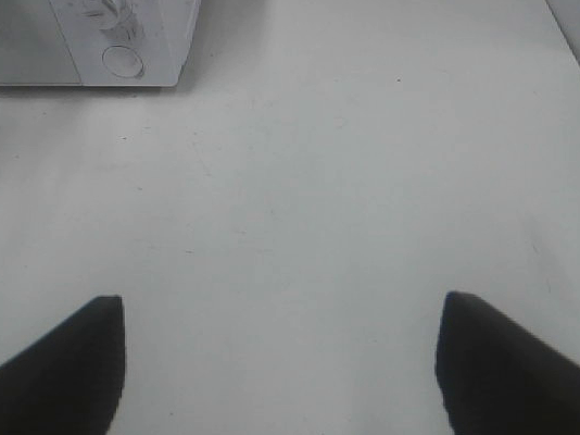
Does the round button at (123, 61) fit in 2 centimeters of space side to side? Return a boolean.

false

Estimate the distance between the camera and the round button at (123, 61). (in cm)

50.4

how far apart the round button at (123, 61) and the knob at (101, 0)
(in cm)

7.4

